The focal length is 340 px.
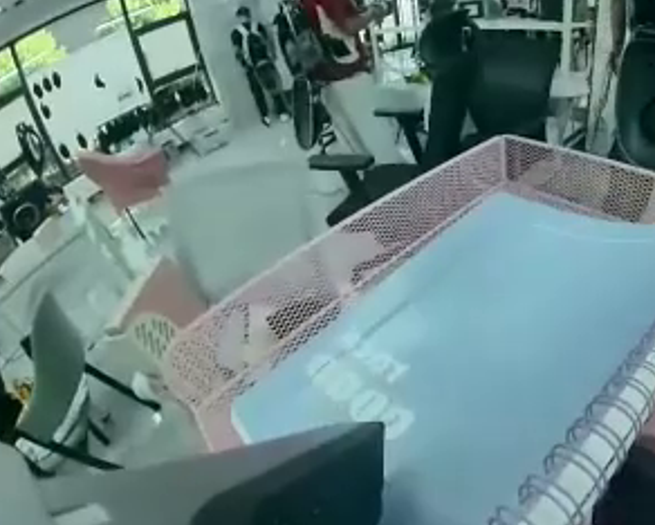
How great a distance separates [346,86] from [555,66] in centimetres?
115.0

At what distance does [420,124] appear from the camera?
151.1 centimetres

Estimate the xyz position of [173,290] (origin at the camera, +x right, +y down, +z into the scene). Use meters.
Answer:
(-0.396, 0.069, 0.925)

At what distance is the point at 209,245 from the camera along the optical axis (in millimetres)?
991

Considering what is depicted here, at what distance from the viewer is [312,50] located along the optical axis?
5.782 feet

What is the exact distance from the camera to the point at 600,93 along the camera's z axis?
181.0 centimetres

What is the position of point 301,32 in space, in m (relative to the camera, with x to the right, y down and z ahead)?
(-0.225, -1.205, 1.720)

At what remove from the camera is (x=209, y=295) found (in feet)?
3.432

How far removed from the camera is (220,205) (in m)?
0.937

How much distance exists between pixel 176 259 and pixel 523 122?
1.467 m

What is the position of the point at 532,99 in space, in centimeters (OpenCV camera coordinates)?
(87.8, -78.4, 127.1)

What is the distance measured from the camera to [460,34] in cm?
91.8

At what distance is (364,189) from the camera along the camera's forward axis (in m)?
1.205

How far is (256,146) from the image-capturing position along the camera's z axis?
14.645ft
